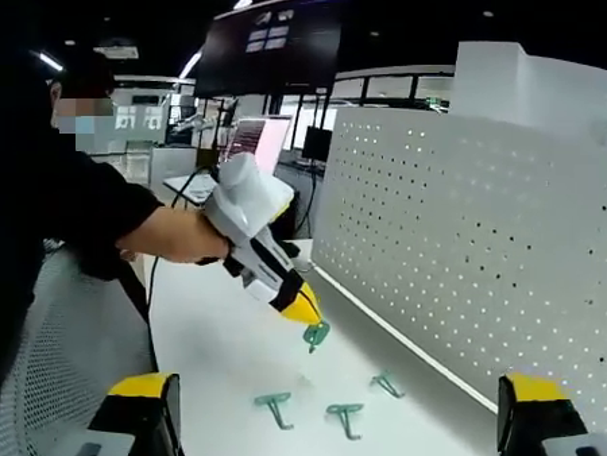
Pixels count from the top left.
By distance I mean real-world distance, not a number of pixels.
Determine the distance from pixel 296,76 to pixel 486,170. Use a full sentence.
A string stretched from pixel 296,76 to pixel 486,170 would measure 59.7 cm.
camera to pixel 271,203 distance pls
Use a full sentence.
The distance between the camera and pixel 271,203 comes out to 26.9 cm.
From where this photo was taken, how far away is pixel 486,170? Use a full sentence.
From where the picture was taken, pixel 486,170 is about 30.9 cm away.
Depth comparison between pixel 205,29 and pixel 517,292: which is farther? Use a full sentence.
Out of pixel 205,29 and pixel 517,292, the one further from the camera is pixel 205,29.
